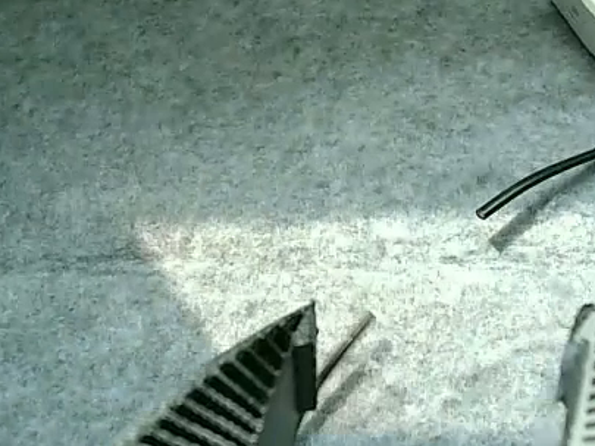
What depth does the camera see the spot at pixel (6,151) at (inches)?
Roughly 11.6 inches
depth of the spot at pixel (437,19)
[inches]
Roughly 11.1 inches
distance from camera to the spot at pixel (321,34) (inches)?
Roughly 11.5 inches
